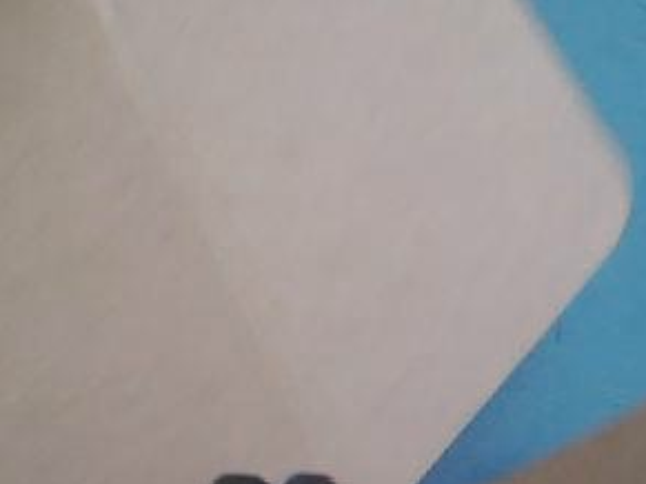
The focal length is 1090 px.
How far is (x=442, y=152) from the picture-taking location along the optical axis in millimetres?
331

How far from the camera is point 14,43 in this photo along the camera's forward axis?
1.053ft

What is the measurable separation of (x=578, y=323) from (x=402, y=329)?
51mm

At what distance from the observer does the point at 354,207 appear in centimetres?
32.0

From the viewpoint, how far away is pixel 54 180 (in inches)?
12.11

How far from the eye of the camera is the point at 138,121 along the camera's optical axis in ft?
1.045

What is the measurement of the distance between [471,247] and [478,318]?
0.022m

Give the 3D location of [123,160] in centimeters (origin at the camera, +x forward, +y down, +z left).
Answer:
(31.3, -2.3, 5.8)

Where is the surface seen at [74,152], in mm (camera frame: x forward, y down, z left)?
(312, -26, 71)

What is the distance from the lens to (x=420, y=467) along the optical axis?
0.296 m

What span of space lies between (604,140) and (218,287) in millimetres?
128

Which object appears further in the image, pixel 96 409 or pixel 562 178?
pixel 562 178

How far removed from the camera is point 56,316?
0.963 ft

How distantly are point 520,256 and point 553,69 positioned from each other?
6.4cm

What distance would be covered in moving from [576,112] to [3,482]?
0.656ft

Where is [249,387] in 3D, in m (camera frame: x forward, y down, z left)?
(0.296, 0.039, 0.020)

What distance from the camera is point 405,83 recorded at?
0.337 meters

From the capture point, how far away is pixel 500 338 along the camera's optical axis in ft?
1.026

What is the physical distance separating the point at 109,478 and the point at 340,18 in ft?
0.513
